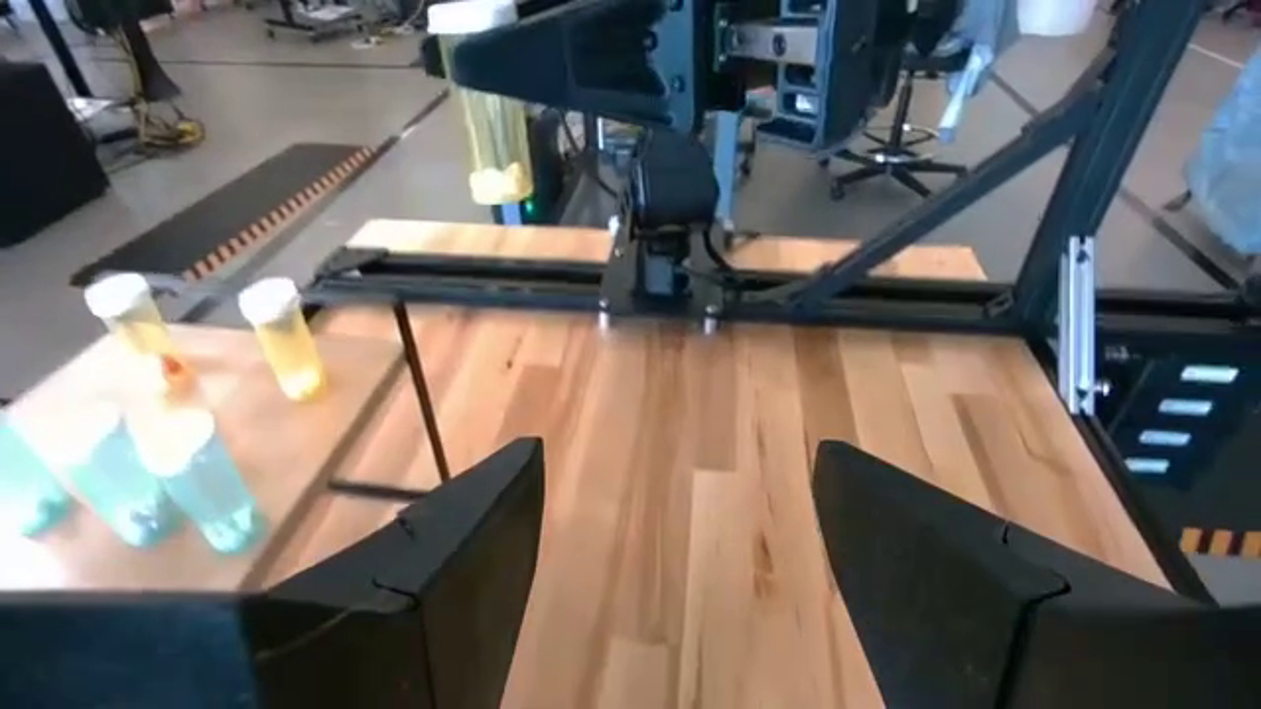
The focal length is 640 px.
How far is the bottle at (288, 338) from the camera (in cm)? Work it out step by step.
True span ≈ 6.5 cm
Edges: (260, 282), (315, 392)
Apparent span = √((315 − 260)² + (392 − 282)²) = 123 px
Distance from the camera = focal length × true span ÷ apparent span = 640 × 6.5 ÷ 123 = 33.8 cm
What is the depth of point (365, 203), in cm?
283.9
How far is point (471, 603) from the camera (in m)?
0.069
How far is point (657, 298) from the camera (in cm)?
64.6
